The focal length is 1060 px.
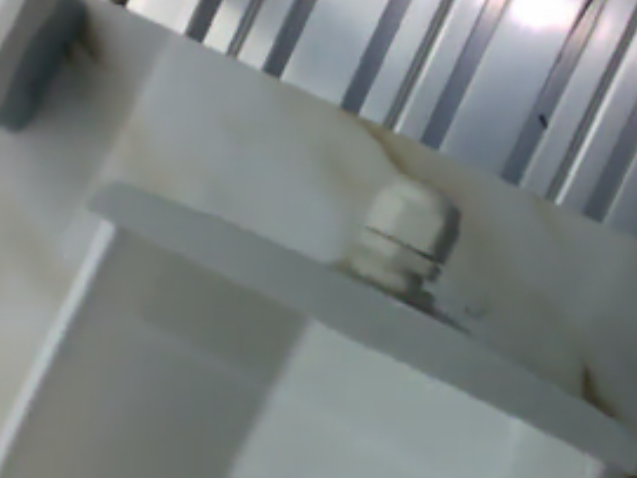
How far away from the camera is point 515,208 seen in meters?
0.475

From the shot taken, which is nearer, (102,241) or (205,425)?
(102,241)

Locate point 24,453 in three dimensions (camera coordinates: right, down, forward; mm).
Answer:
(-85, 62, 305)

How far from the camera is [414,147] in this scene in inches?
18.81

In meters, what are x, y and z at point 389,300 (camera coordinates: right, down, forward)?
(0.019, 0.017, 0.291)

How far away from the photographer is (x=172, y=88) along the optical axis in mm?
482

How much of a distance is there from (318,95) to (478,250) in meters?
0.101

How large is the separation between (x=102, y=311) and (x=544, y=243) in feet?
0.764

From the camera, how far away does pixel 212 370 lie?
372mm

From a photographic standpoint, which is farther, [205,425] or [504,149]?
[504,149]

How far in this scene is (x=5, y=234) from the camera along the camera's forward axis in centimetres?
48.2

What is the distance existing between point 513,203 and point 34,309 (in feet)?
0.728

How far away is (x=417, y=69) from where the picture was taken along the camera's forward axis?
48.2cm

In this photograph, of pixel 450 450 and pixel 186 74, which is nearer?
pixel 450 450

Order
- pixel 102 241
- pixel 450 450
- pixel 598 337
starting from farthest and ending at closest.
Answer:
pixel 598 337, pixel 450 450, pixel 102 241

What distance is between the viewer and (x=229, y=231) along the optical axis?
0.294 metres

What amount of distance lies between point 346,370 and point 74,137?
7.46 inches

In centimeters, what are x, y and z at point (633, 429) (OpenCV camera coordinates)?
(13.8, 8.4, 47.0)

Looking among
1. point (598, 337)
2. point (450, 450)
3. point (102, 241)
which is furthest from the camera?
point (598, 337)

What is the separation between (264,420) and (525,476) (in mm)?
91

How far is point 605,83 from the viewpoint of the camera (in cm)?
48.0

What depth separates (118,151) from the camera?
482 millimetres

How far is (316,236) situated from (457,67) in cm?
10.0
